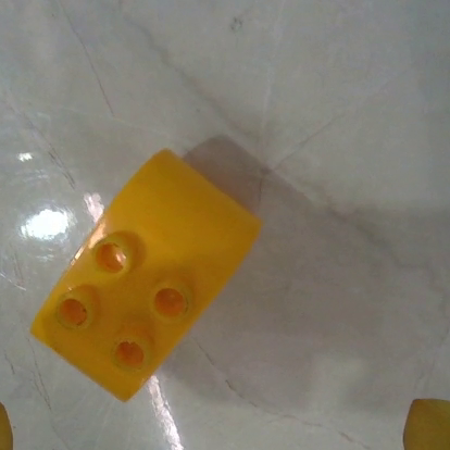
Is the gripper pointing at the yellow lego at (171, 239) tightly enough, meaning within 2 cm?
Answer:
No
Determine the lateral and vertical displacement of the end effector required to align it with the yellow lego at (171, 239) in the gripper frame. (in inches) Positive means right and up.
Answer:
[-0.3, 1.4]
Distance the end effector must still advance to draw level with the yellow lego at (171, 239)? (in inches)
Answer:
0.7
